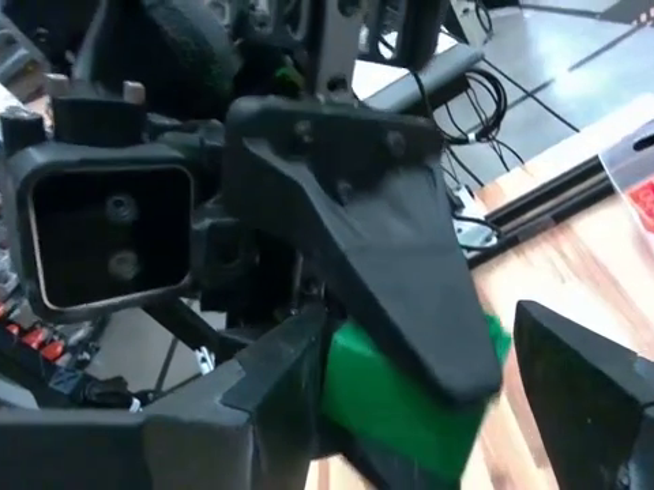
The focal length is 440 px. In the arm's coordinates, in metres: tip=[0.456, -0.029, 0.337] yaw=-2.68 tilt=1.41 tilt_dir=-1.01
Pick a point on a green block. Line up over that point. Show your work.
Green block: at (376, 402)
Spot straight below the gripper: (418, 324)
Error right in the image ≈ -0.009 m
Error up in the image ≈ -0.025 m
Image right, in the arm's axes = (cos(yaw), sin(yaw)) = (cos(-2.68), sin(-2.68)) = (-0.895, -0.445)
Image up, in the arm's axes = (-sin(yaw), cos(yaw)) = (0.445, -0.895)
Move = error right * image right + error up * image up = -0.009 * (-0.895, -0.445) + (-0.025) * (0.445, -0.895) = (-0.003, 0.026) m
Goal = tip + move = (0.456, -0.029) + (-0.003, 0.026) = (0.453, -0.003) m
Length of the move = sqrt((-0.003)^2 + 0.026^2) = 0.026 m
Lined up before the move (within 0.02 m)? 0.026 >= 0.02, so no
